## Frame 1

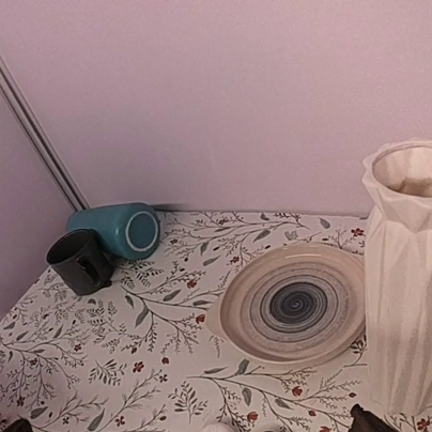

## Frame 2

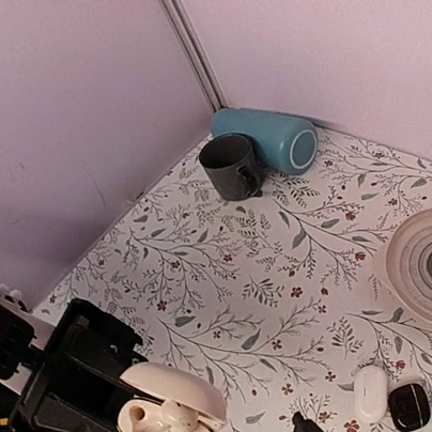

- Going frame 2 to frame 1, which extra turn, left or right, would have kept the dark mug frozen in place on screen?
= left
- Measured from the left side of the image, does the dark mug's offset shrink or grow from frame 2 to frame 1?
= shrink
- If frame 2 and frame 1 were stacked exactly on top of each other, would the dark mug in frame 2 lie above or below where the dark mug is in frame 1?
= above
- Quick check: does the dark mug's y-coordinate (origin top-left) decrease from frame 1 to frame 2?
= yes
